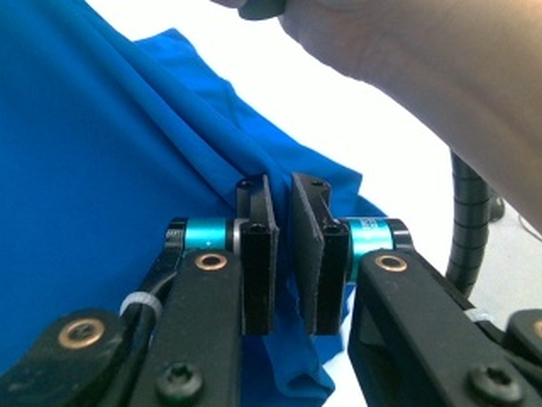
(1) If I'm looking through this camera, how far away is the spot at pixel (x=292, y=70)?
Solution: 337 mm
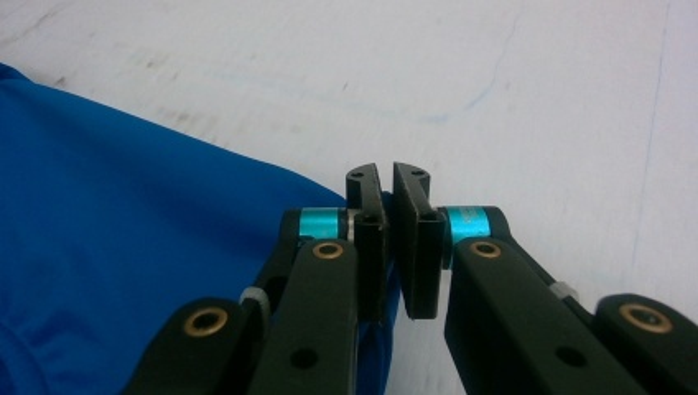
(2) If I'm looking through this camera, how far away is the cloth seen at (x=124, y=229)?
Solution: 178 mm
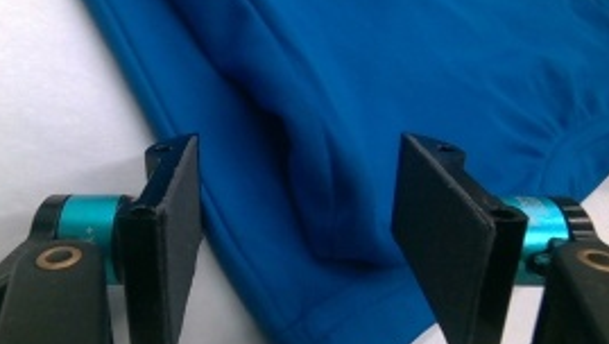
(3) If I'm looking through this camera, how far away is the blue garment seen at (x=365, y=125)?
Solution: 153 mm
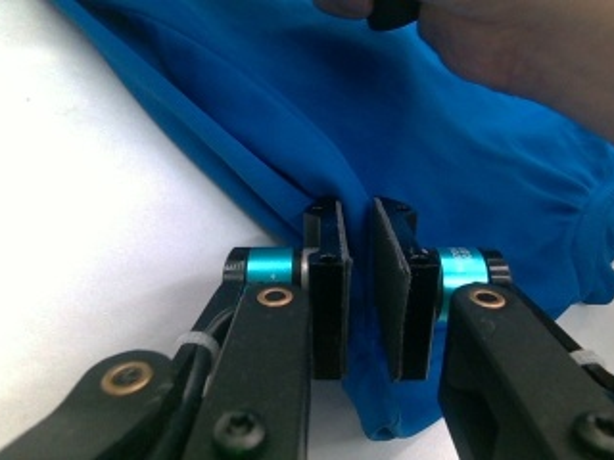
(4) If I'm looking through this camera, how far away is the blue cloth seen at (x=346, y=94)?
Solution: 161 mm
